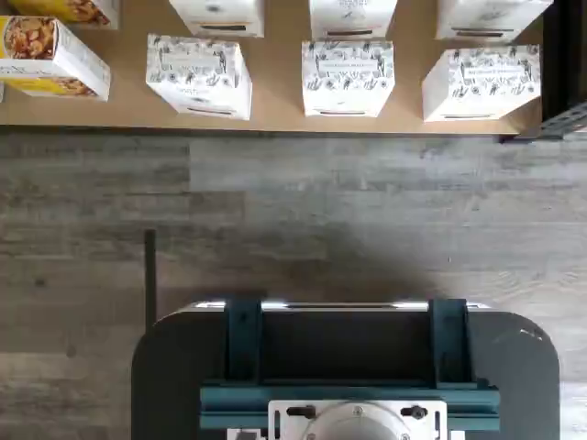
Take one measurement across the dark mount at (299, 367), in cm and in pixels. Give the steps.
True size ~ 49.8 cm
Opposite edges: (131, 367), (558, 367)
Size in the image = 558 - 131 = 427 px
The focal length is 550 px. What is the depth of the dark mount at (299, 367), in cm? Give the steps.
Depth = focal length * true size / size in the image = 550 * 49.8 / 427 = 64.1 cm
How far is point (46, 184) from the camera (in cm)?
100.2
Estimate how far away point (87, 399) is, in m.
0.998
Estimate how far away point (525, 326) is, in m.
0.644
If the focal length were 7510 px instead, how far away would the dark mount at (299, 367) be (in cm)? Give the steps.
Depth = focal length * true size / size in the image = 7510 * 49.8 / 427 = 875.9 cm
